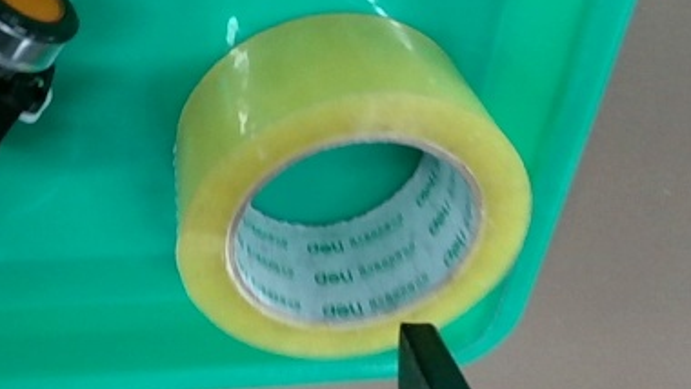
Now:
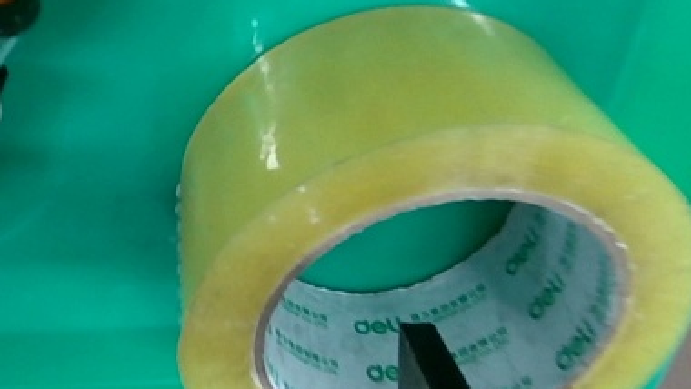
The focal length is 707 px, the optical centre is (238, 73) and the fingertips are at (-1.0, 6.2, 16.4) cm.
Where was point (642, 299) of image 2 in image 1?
[490, 210]
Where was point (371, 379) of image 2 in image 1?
[317, 282]
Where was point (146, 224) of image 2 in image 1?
[151, 173]
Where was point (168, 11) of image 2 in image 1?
[164, 20]
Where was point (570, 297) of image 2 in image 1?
[453, 215]
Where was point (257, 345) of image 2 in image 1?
[230, 246]
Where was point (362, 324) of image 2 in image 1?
[313, 246]
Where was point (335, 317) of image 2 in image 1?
[293, 242]
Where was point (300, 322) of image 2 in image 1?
[266, 244]
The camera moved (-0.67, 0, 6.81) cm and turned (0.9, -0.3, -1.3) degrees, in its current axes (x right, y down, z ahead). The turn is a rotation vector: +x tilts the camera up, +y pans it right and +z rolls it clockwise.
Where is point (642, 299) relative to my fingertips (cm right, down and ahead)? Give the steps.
Same point in image 1: (490, 210)
Lens distortion: small
Without the rotation = (490, 210) rotated by (-0.9, 0.3, 1.3) degrees = (492, 228)
Disparity in x = 492 - 642 = -150 px
Pixels from centre = 492 - 238 = 254 px
Depth = (focal length × move right - pixels from centre × move ahead) / disparity = (707 × (-0.67) - 254 × 6.81) / (-150) = (-473.69 - 1729.74) / (-150) = -2203.43 / (-150) = 14.7 cm
Right of the camera = (x - centre x) × depth / focal length = (642 - 238) × 14.7 / 707 = 8.4 cm
Down from the camera = (y - centre y) × depth / focal length = (299 - 73) × 14.7 / 707 = 4.7 cm
Offset = (right, down, depth) - fingertips = (8.4, 4.7, 14.7) - (-1.0, 6.2, 16.4) = (9.4, -1.5, -1.7) cm
Would closing now pinch that exact spot? no
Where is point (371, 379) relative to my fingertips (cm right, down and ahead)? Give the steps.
Same point in image 1: (317, 282)
Lens distortion: small
Without the rotation = (317, 282) rotated by (-0.9, 0.3, 1.3) degrees = (316, 296)
Disparity in y = 296 - 379 = -83 px
Pixels from centre = 296 - 73 = 223 px
Depth = (focal length × move down - pixels from centre × move ahead) / disparity = (707 × 0 - 223 × 6.81) / (-83) = (0 - 1518.63) / (-83) = -1518.63 / (-83) = 18.3 cm
Right of the camera = (x - centre x) × depth / focal length = (371 - 238) × 18.3 / 707 = 3.4 cm
Down from the camera = (y - centre y) × depth / focal length = (379 - 73) × 18.3 / 707 = 7.9 cm
Offset = (right, down, depth) - fingertips = (3.4, 7.9, 18.3) - (-1.0, 6.2, 16.4) = (4.4, 1.7, 1.9) cm
Would closing now pinch that exact spot? no
